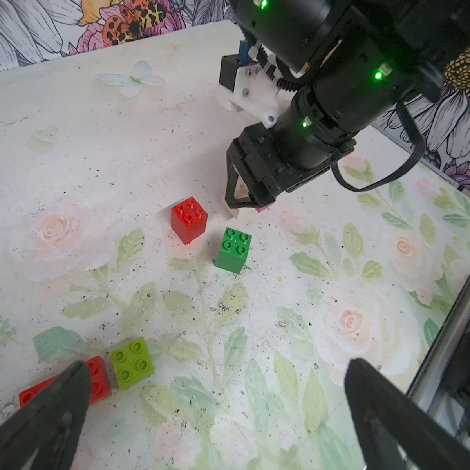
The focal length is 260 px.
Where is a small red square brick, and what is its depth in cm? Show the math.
Pixel: (189, 216)
Edge pixels: (178, 204), (199, 235)
Size in the image = √((199 − 178)² + (235 − 204)²) = 37 px
Physical size ≈ 4.4 cm
Depth = focal length × physical size / size in the image = 260 × 4.4 / 37 = 30.9 cm
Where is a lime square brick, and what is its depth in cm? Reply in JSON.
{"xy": [132, 359], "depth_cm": 23.6}
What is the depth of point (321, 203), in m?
0.395
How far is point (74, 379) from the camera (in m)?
0.085
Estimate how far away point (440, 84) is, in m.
0.165
